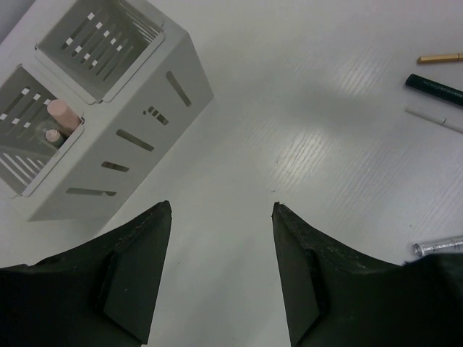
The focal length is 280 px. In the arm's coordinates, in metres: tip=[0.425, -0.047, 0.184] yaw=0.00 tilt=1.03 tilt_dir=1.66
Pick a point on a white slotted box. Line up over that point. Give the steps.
White slotted box: pixel (114, 58)
Going straight down, the gripper lands at: (252, 213)
Gap right in the picture ≈ -0.135 m
Gap up in the picture ≈ 0.163 m
Picture right, in the arm's axes = (cos(yaw), sin(yaw)) = (cos(0.00), sin(0.00)) = (1.000, 0.000)
Picture up, in the arm's axes = (-sin(yaw), cos(yaw)) = (0.000, 1.000)
Move = gap right × picture right + gap up × picture up = -0.135 × (1.000, 0.000) + 0.163 × (0.000, 1.000) = (-0.135, 0.163) m
Target = tip + move = (0.425, -0.047) + (-0.135, 0.163) = (0.290, 0.116) m
Length of the move = √((-0.135)² + 0.163²) = 0.212 m
Lined up to begin with (within 0.02 m)? 0.212 ≥ 0.02, so no
